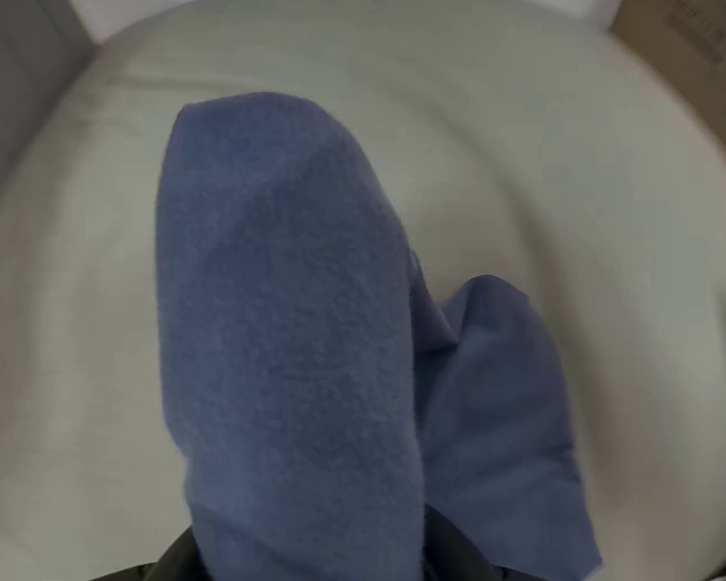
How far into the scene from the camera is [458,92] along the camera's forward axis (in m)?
0.292

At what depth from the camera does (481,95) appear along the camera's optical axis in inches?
11.55

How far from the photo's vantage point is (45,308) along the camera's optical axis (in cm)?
19.1

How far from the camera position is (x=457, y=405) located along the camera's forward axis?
0.163 m

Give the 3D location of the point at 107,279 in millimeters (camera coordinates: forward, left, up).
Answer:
(200, 198, 18)

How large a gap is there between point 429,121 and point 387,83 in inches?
2.91

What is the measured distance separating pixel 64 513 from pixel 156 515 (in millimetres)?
100

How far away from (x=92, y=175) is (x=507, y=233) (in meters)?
0.396

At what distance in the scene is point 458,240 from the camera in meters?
0.214

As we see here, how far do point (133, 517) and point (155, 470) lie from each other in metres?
0.042

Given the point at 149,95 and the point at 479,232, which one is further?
the point at 149,95

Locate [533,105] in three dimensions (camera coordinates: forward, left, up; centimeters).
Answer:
(29.7, -19.2, 21.1)

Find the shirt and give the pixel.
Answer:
[285,358]

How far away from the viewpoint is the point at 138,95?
0.310 metres

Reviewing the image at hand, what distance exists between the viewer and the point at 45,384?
6.52 inches

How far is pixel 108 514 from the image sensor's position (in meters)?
0.132

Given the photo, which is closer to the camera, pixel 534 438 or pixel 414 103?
pixel 534 438

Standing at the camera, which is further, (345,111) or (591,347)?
(345,111)
